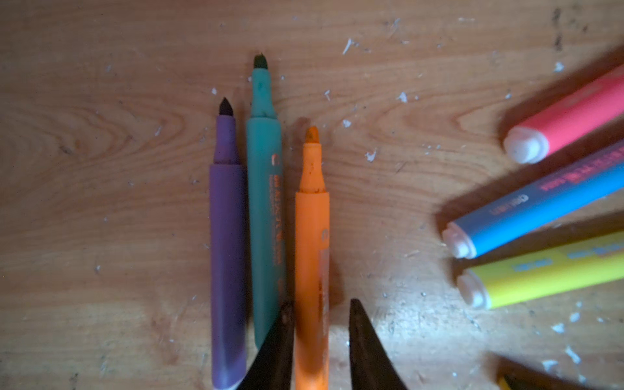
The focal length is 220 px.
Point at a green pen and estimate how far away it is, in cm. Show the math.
Pixel: (262, 202)
Opposite edges: (248, 202), (282, 201)
Span in pixels = √((282 - 248)² + (202 - 201)²) = 34 px
Physical span ≈ 1.4 cm
Distance from the camera = focal length · physical span / span in pixels = 220 · 1.4 / 34 = 9.1 cm
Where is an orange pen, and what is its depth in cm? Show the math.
Pixel: (312, 253)
Opposite edges: (294, 258), (329, 258)
Span in pixels = 329 - 294 = 35 px
Physical span ≈ 1.5 cm
Distance from the camera = focal length · physical span / span in pixels = 220 · 1.5 / 35 = 9.4 cm
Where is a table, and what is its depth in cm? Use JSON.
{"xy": [101, 202], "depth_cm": 11.1}
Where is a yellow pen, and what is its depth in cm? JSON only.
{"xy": [547, 273], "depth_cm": 8.8}
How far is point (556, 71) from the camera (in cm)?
9.4
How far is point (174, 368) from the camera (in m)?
0.11
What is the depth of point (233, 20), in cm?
10.1
